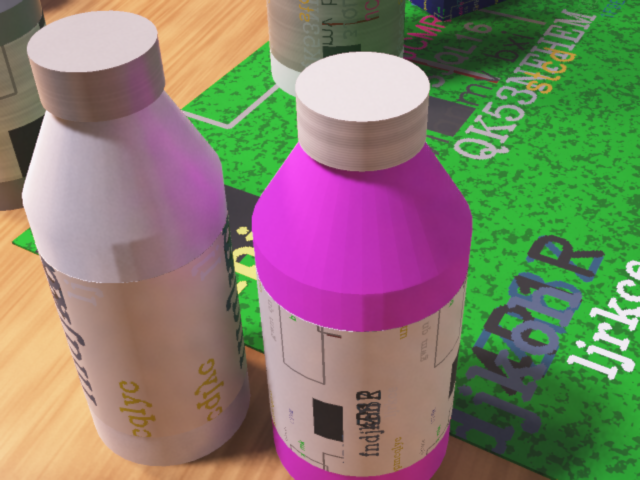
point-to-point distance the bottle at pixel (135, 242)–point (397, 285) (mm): 64
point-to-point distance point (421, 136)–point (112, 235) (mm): 77
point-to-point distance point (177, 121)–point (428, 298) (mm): 76
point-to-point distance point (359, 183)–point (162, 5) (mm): 360
